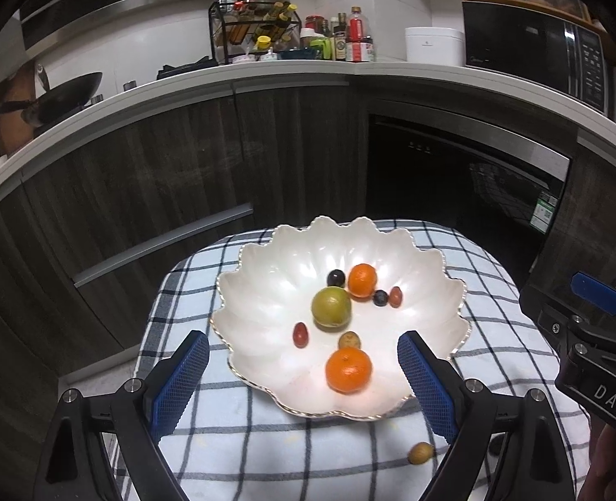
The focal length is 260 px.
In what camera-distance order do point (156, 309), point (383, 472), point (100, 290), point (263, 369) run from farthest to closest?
1. point (100, 290)
2. point (156, 309)
3. point (263, 369)
4. point (383, 472)

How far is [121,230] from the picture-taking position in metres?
0.53

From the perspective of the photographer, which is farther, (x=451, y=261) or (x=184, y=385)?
(x=451, y=261)

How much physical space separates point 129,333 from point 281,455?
761 millimetres

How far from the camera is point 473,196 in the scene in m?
0.52

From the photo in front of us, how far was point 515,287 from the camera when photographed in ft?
1.07

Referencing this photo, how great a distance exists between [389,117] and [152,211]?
2.302 feet

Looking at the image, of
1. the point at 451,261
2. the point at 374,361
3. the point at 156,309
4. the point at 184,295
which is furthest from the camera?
the point at 451,261

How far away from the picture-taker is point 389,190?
2.543 ft

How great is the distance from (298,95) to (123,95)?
453 millimetres

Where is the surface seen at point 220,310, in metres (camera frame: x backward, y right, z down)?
(-0.255, -0.093, 0.063)

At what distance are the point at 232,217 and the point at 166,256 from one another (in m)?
0.22

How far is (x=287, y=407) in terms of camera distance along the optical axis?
0.17 meters

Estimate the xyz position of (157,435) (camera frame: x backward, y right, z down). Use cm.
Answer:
(-5.2, -4.7, 5.7)

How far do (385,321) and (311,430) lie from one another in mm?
160

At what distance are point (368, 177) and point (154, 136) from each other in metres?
0.67

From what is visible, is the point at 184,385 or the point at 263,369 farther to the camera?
the point at 263,369

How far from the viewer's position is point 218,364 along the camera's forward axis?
0.864 ft

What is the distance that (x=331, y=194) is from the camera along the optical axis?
0.86m

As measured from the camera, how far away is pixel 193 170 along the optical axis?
57.3 centimetres

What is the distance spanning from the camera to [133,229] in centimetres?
54.9

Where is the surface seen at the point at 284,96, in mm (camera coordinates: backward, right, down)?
(-593, -60, -414)

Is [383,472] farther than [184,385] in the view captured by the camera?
Yes
